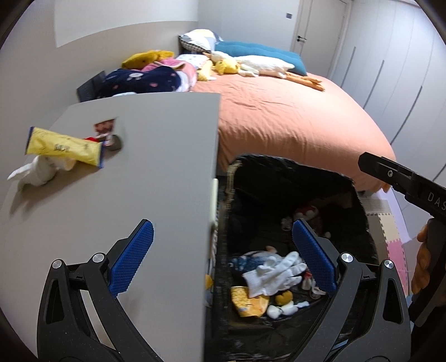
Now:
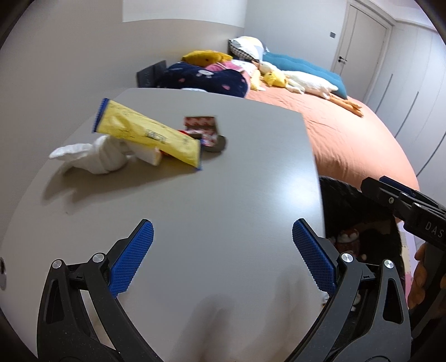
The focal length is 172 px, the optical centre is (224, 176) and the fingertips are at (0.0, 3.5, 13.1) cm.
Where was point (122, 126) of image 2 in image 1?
[40, 146]
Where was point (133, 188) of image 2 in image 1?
[59, 192]
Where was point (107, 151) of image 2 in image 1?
[40, 166]
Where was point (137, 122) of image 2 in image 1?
[49, 140]
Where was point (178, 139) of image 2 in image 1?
[80, 146]
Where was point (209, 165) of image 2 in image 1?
[109, 162]
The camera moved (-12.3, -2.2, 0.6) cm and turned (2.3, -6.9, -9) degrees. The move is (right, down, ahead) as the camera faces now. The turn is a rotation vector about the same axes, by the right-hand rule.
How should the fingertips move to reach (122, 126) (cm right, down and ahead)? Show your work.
Same point in image 1: (40, 146)
Lens distortion: too large to triangulate
Estimated depth ≈ 15.7 cm
Right of the camera ≈ -11.1 cm
Down from the camera ≈ -5.5 cm
Offset = (right, down, depth) − fingertips = (-11.1, -5.5, 15.7) − (0.0, 3.5, 13.1) = (-11.1, -9.0, 2.6) cm
Would closing now pinch that exact spot? no
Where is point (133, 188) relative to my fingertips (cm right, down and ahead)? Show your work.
Same point in image 1: (59, 192)
Lens distortion: too large to triangulate
Estimated depth ≈ 19.5 cm
Right of the camera ≈ -11.5 cm
Down from the camera ≈ 1.5 cm
Offset = (right, down, depth) − fingertips = (-11.5, 1.5, 19.5) − (0.0, 3.5, 13.1) = (-11.5, -2.0, 6.4) cm
Would closing now pinch that exact spot? no
